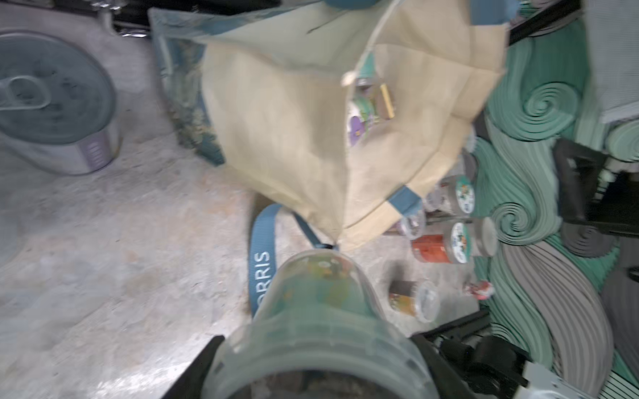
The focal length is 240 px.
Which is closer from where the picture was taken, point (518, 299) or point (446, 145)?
point (446, 145)

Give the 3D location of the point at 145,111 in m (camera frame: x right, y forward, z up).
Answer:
(-0.187, 0.260, 0.088)

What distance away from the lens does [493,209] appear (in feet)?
2.46

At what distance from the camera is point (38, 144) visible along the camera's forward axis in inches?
6.03

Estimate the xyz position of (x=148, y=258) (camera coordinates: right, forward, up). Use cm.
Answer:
(-17.4, 24.3, -5.6)

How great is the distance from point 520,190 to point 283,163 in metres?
0.79

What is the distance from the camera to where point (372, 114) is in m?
0.38

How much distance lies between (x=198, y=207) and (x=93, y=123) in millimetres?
123

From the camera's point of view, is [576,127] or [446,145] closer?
[446,145]

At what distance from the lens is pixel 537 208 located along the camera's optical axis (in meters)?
0.67

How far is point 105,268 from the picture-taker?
222 mm

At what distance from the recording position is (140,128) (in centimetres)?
25.4

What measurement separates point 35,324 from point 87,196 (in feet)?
0.34

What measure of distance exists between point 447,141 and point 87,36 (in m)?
0.43

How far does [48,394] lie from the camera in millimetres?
190

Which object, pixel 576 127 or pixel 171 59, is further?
pixel 576 127

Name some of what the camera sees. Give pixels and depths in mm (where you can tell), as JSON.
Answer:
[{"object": "silver-lidded jar", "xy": [41, 100], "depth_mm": 158}, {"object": "clear seed jar", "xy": [317, 322]}]

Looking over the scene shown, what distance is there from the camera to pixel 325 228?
0.19 metres
